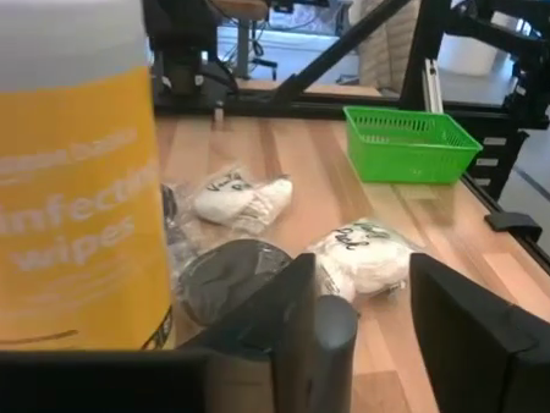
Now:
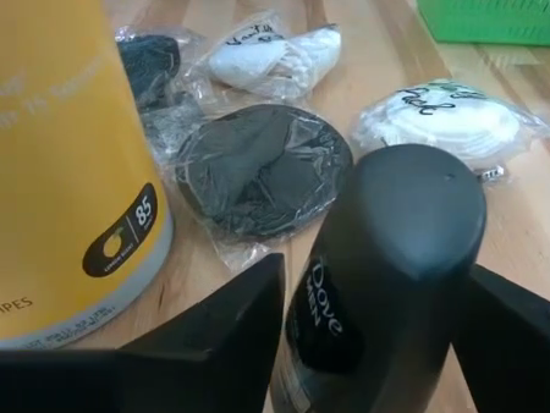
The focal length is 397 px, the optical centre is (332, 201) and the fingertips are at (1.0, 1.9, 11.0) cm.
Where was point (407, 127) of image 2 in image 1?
[339, 258]
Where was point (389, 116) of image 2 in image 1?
[326, 250]
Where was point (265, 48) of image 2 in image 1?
[238, 195]
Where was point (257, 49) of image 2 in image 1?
[231, 195]
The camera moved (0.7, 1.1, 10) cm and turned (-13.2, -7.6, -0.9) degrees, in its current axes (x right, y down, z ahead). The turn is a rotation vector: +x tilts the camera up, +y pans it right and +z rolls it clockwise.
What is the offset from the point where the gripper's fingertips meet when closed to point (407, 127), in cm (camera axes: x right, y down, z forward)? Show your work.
In image 1: (339, 258)
Lens distortion: small
With the camera's turn undone = (339, 258) rotated by (13.2, 7.6, 0.9) degrees = (392, 167)
Disparity in y = 167 - 127 = 40 px
Pixels from centre = 167 - 201 = -34 px
Depth = (focal length * move down - pixels from centre * move ahead) / disparity = (397 * 1.1 - (-34) * 10) / 40 = (436.7 - (-340)) / 40 = 776.7 / 40 = 19.4 cm
Right of the camera = (x - centre x) * depth / focal length = (407 - 332) * 19.4 / 397 = 3.7 cm
Down from the camera = (y - centre y) * depth / focal length = (127 - 201) * 19.4 / 397 = -3.6 cm
Offset = (right, down, depth) - fingertips = (3.7, -3.6, 19.4) - (1.0, 1.9, 11.0) = (2.7, -5.5, 8.4) cm
If I closed now, would that point be between the fingertips? no
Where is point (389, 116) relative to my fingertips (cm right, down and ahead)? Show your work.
In image 1: (326, 250)
Lens distortion: small
With the camera's turn undone = (326, 250) rotated by (13.2, 7.6, 0.9) degrees = (379, 158)
Disparity in y = 158 - 116 = 42 px
Pixels from centre = 158 - 201 = -43 px
Depth = (focal length * move down - pixels from centre * move ahead) / disparity = (397 * 1.1 - (-43) * 10) / 42 = (436.7 - (-430)) / 42 = 866.7 / 42 = 20.6 cm
Right of the camera = (x - centre x) * depth / focal length = (389 - 332) * 20.6 / 397 = 3.0 cm
Down from the camera = (y - centre y) * depth / focal length = (116 - 201) * 20.6 / 397 = -4.4 cm
Offset = (right, down, depth) - fingertips = (3.0, -4.4, 20.6) - (1.0, 1.9, 11.0) = (2.0, -6.3, 9.6) cm
If I closed now, would that point be between the fingertips? no
